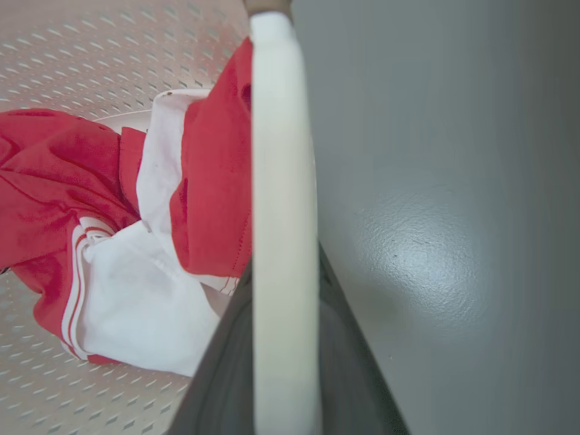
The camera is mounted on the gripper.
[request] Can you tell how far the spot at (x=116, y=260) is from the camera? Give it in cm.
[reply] 16 cm
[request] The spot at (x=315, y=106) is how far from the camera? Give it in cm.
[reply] 21 cm
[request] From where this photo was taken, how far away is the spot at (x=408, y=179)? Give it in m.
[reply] 0.19 m
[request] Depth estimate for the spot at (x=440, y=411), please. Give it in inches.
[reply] 7 in
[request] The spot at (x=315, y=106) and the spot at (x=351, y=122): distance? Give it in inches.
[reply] 1 in
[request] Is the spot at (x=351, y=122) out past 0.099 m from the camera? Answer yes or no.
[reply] Yes
